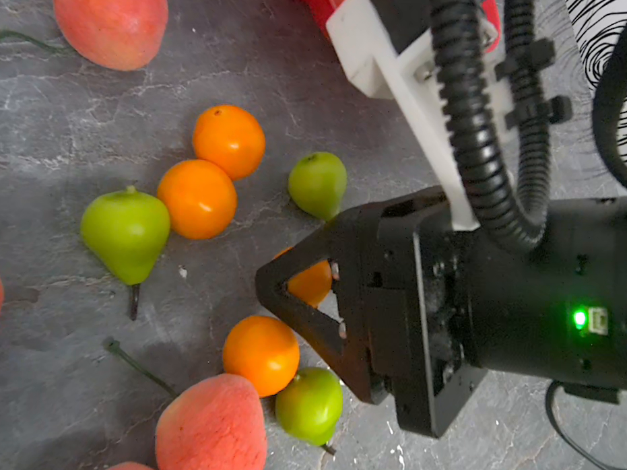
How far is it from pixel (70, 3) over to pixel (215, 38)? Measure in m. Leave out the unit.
0.084
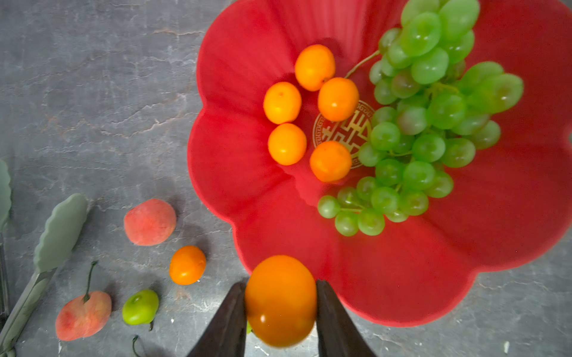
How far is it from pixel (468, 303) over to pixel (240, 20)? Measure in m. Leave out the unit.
0.282
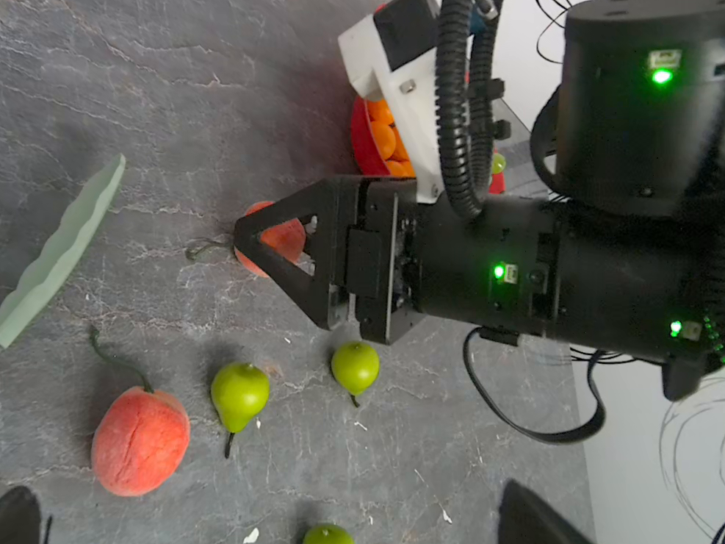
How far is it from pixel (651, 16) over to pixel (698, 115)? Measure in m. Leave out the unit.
0.030
